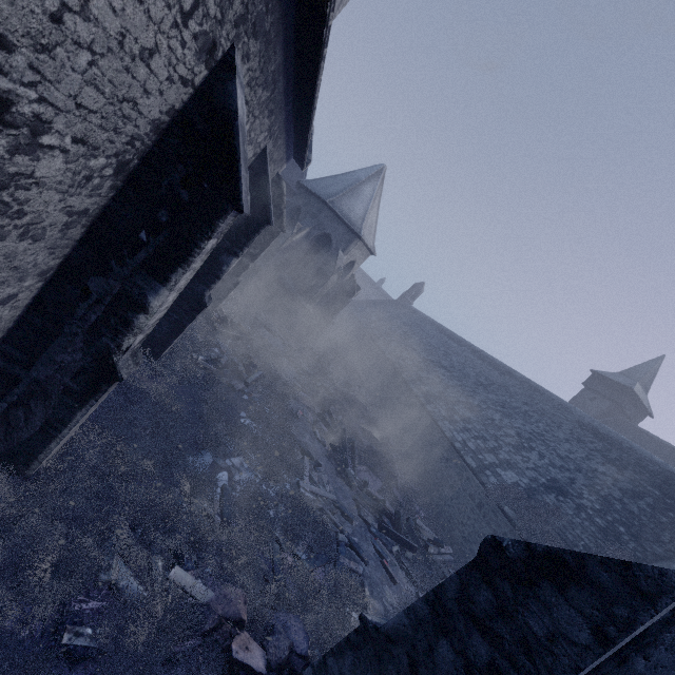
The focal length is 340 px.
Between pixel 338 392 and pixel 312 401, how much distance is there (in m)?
3.17

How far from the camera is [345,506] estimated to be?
10.3 meters

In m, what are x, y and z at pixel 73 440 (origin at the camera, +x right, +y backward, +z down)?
(-4.06, -5.19, 1.58)

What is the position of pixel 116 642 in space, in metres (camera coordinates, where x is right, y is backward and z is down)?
(-2.53, -3.87, 3.50)

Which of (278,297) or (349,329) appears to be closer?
(278,297)

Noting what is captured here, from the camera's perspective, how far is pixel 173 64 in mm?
2789

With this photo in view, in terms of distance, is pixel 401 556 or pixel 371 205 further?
pixel 371 205

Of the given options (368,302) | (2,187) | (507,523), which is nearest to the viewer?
(2,187)

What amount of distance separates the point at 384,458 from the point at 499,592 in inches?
450

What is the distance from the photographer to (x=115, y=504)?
4.88 m

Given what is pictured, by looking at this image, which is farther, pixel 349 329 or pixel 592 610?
pixel 349 329

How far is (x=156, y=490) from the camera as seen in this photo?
5574mm

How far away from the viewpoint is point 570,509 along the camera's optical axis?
42.8ft

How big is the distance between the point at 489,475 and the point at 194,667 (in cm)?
1385

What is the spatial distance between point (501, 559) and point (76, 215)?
547 cm

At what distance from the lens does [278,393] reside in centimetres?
1235

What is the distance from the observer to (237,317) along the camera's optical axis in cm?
1641

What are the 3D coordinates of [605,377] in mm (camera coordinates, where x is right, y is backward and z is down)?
(25226, -31719, 3717)

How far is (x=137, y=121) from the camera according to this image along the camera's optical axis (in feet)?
9.66

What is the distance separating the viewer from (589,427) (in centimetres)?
1869

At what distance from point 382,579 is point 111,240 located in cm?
967

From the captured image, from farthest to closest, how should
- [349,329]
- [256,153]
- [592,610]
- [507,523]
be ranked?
[349,329] → [507,523] → [256,153] → [592,610]

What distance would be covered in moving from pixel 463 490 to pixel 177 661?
13.6 m
